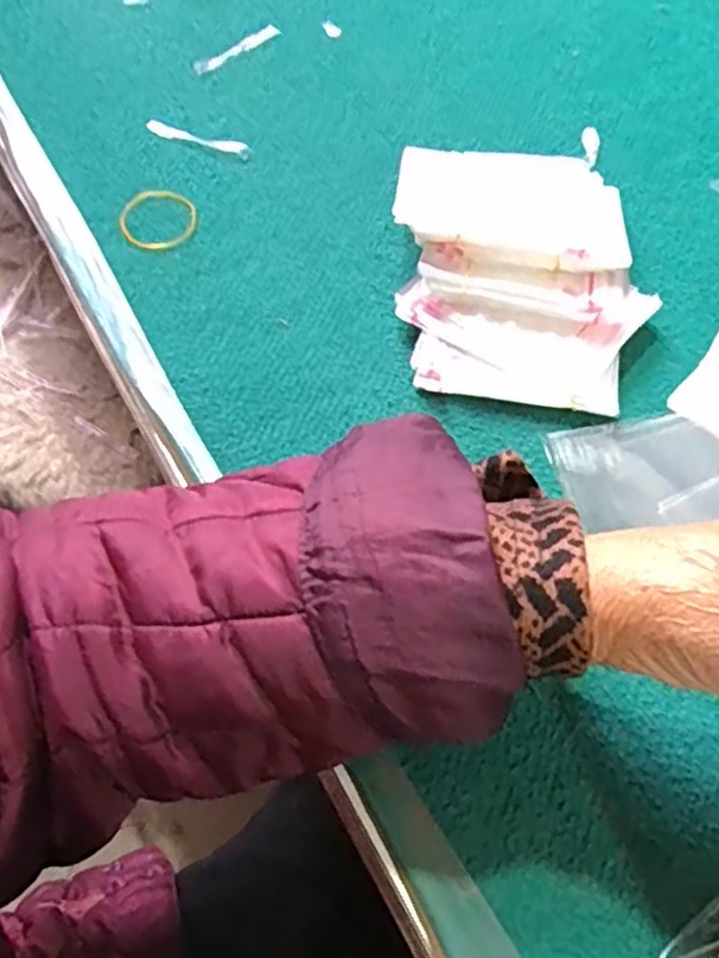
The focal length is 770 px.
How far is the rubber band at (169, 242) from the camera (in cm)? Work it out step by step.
Endpoints: (117, 221), (199, 221)
Physical size ≈ 4.5 cm
Size in pixels = 199 - 117 = 82 px
Depth = focal length × physical size / size in pixels = 770 × 4.5 / 82 = 42.3 cm
